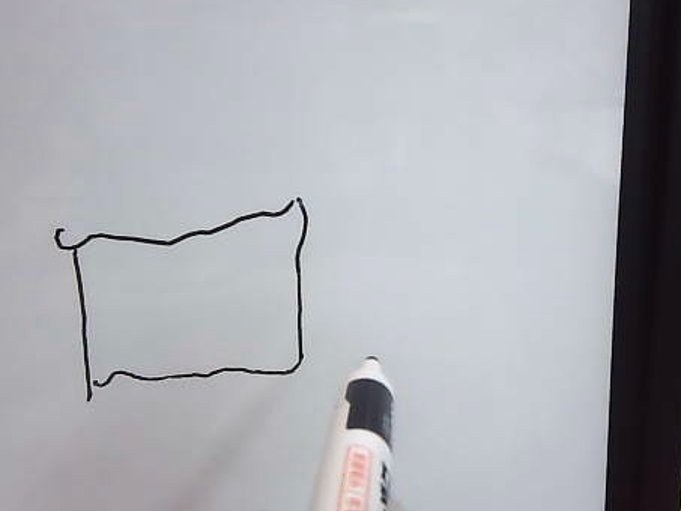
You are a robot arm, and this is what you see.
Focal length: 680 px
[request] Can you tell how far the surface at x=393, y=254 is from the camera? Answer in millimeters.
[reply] 338 millimeters.
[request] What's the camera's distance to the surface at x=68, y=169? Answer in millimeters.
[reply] 343 millimeters.
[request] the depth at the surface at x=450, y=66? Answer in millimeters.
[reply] 308 millimeters.
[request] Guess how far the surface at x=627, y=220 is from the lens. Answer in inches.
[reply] 12.4 inches.
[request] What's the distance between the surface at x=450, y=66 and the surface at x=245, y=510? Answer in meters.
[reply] 0.267 meters.
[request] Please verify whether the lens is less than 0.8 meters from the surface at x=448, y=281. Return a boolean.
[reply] True
